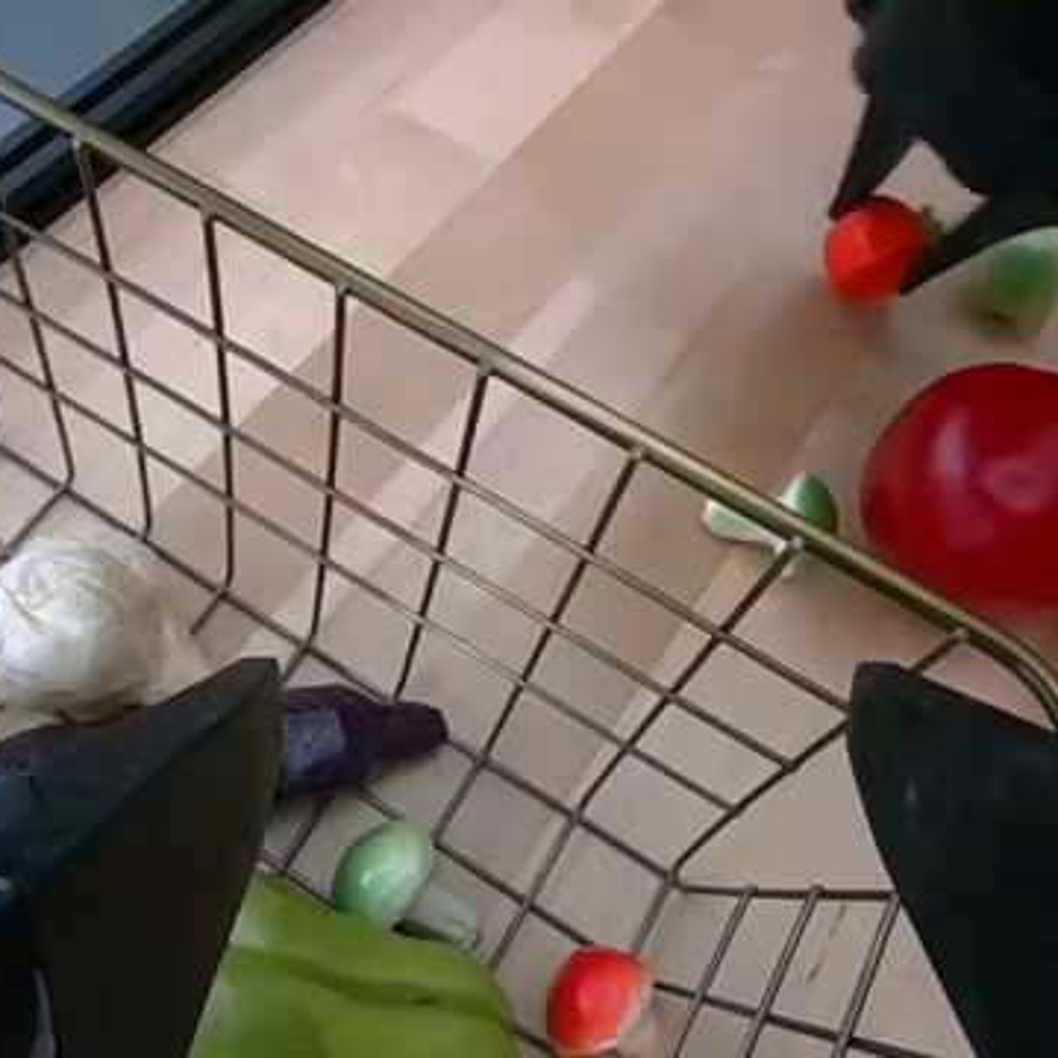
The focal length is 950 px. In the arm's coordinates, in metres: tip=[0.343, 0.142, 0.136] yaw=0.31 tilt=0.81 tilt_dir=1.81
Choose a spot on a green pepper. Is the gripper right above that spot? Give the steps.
Green pepper: at (360, 985)
Where the gripper would land: (488, 871)
Gap right in the picture ≈ -0.029 m
Gap up in the picture ≈ -0.028 m
Picture right, in the arm's axes = (cos(yaw), sin(yaw)) = (cos(0.31), sin(0.31)) = (0.952, 0.305)
Picture up, in the arm's axes = (-sin(yaw), cos(yaw)) = (-0.305, 0.952)
Move = gap right · picture right + gap up · picture up = -0.029 · (0.952, 0.305) + (-0.028) · (-0.305, 0.952) = (-0.019, -0.036) m
Goal = tip + move = (0.343, 0.142) + (-0.019, -0.036) = (0.324, 0.106) m
Length of the move = √((-0.019)² + (-0.036)²) = 0.041 m
Lined up (within 0.02 m)? 0.041 ≥ 0.02, so no
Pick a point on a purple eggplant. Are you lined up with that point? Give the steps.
Purple eggplant: at (330, 733)
Where the gripper would land: (488, 871)
Gap right in the picture ≈ -0.040 m
Gap up in the picture ≈ 0.027 m
Picture right, in the arm's axes = (cos(yaw), sin(yaw)) = (cos(0.31), sin(0.31)) = (0.952, 0.305)
Picture up, in the arm's axes = (-sin(yaw), cos(yaw)) = (-0.305, 0.952)
Move = gap right · picture right + gap up · picture up = -0.040 · (0.952, 0.305) + 0.027 · (-0.305, 0.952) = (-0.046, 0.014) m
Goal = tip + move = (0.343, 0.142) + (-0.046, 0.014) = (0.297, 0.156) m
Length of the move = √((-0.046)² + 0.014²) = 0.048 m
Lined up (within 0.02 m)? 0.048 ≥ 0.02, so no
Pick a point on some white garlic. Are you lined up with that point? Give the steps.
White garlic: at (77, 621)
Where the gripper would land: (488, 871)
Gap right in the picture ≈ -0.097 m
Gap up in the picture ≈ 0.048 m
Picture right, in the arm's axes = (cos(yaw), sin(yaw)) = (cos(0.31), sin(0.31)) = (0.952, 0.305)
Picture up, in the arm's axes = (-sin(yaw), cos(yaw)) = (-0.305, 0.952)
Move = gap right · picture right + gap up · picture up = -0.097 · (0.952, 0.305) + 0.048 · (-0.305, 0.952) = (-0.107, 0.016) m
Goal = tip + move = (0.343, 0.142) + (-0.107, 0.016) = (0.236, 0.158) m
Length of the move = √((-0.107)² + 0.016²) = 0.108 m
Lined up (within 0.02 m)? 0.108 ≥ 0.02, so no
